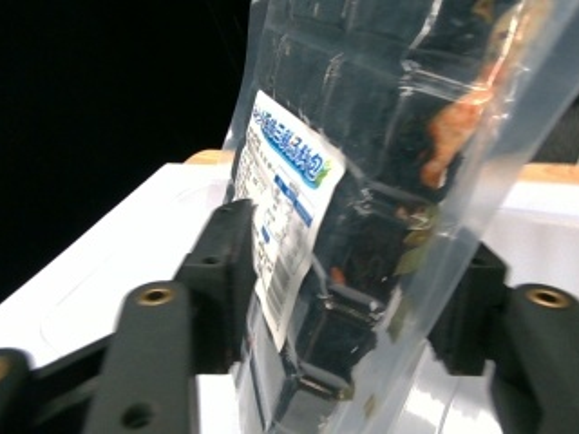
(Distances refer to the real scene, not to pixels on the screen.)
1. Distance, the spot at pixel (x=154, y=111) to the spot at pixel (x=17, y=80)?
32.7 centimeters
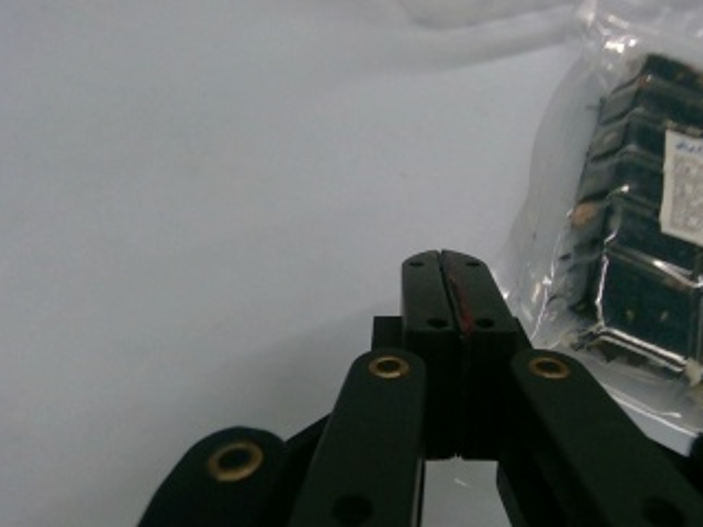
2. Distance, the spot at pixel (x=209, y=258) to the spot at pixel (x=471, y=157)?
11.2 centimeters
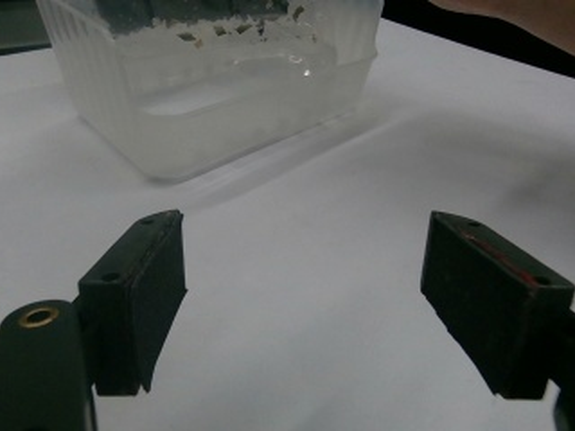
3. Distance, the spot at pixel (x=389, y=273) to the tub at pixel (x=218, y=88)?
23.5 centimeters
